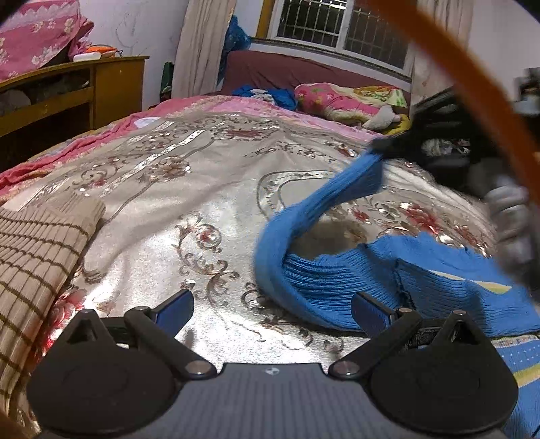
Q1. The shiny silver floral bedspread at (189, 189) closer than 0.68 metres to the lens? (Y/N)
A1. Y

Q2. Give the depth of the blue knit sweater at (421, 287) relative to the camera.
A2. 0.224 metres

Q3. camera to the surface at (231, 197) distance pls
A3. 0.315 metres

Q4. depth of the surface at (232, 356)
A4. 0.156 metres

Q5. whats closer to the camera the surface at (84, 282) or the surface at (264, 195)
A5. the surface at (84, 282)

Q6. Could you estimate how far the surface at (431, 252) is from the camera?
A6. 0.307 metres

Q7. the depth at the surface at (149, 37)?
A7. 1.345 metres

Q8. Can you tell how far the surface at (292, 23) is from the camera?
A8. 1.724 metres

